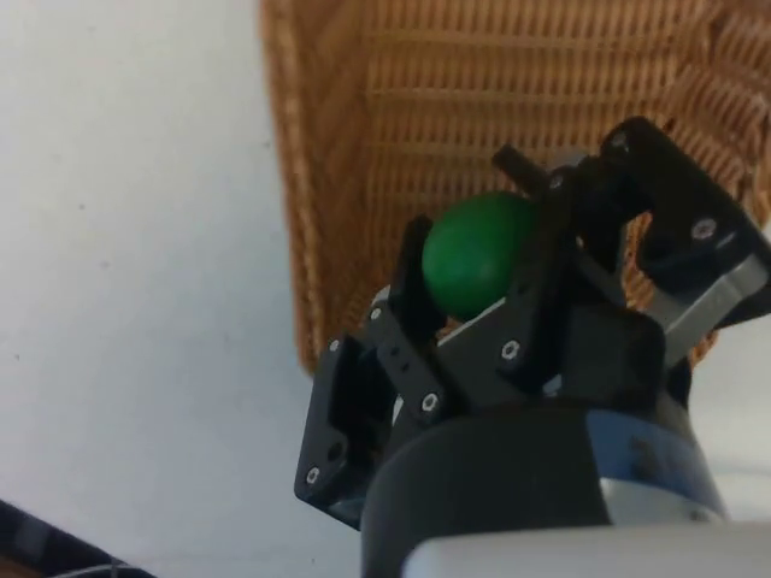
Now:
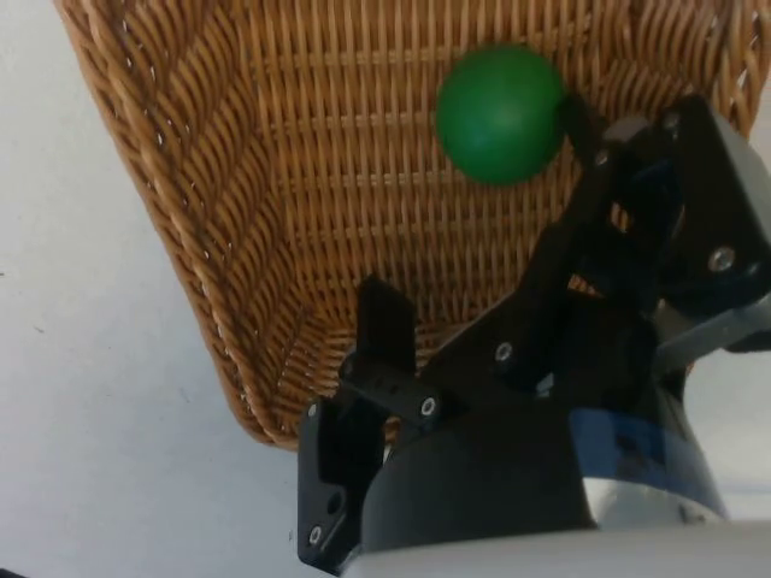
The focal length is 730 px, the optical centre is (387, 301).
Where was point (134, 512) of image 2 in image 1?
[149, 451]
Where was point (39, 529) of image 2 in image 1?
[50, 461]
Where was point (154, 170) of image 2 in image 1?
[294, 117]
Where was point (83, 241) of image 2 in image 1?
[169, 181]
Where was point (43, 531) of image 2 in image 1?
[54, 464]
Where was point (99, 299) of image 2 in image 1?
[170, 238]
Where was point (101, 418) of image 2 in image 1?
[142, 354]
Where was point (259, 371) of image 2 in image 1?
[329, 315]
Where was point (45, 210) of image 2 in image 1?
[140, 147]
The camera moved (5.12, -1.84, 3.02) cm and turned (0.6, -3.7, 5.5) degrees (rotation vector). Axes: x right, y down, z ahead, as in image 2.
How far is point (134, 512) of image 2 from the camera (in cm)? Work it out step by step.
In image 1: (149, 451)
Lens distortion: small
With the camera's turn undone = (149, 451) rotated by (-0.6, 3.7, -5.5) degrees = (215, 476)
Parallax in x = 215 - 134 = 81 px
Pixels from centre = 215 - 387 = -172 px
Depth = (focal length * move right - pixels from centre * move ahead) / parallax = (730 * 5.12 - (-172) * 3.02) / 81 = (3737.6 - (-519.44)) / 81 = 4257.04 / 81 = 52.6 cm
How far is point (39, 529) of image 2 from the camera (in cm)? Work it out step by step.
In image 1: (50, 461)
Lens distortion: small
With the camera's turn undone = (50, 461) rotated by (-0.6, 3.7, -5.5) degrees = (121, 493)
Parallax in x = 121 - 39 = 82 px
Pixels from centre = 121 - 387 = -266 px
Depth = (focal length * move right - pixels from centre * move ahead) / parallax = (730 * 5.12 - (-266) * 3.02) / 82 = (3737.6 - (-803.32)) / 82 = 4540.92 / 82 = 55.4 cm
